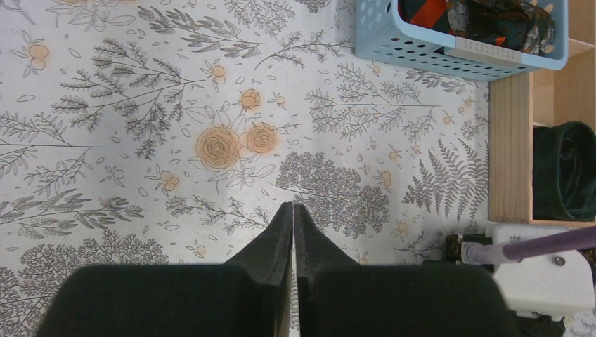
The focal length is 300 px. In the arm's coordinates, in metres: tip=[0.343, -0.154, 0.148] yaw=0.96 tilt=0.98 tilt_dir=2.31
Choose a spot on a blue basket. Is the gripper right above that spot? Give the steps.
Blue basket: at (393, 42)
Going straight down, the gripper lands at: (249, 202)
Offset right in the image: about 0.121 m
Offset up in the image: about 0.147 m
Image right, in the arm's axes = (cos(yaw), sin(yaw)) = (cos(0.96), sin(0.96)) = (0.574, 0.819)
Image up, in the arm's axes = (-sin(yaw), cos(yaw)) = (-0.819, 0.574)
Move = offset right * image right + offset up * image up = 0.121 * (0.574, 0.819) + 0.147 * (-0.819, 0.574) = (-0.051, 0.183) m
Goal = tip + move = (0.343, -0.154) + (-0.051, 0.183) = (0.292, 0.029) m
Distance to move = sqrt((-0.051)^2 + 0.183^2) = 0.190 m
Lined up (within 0.02 m)? 0.190 >= 0.02, so no
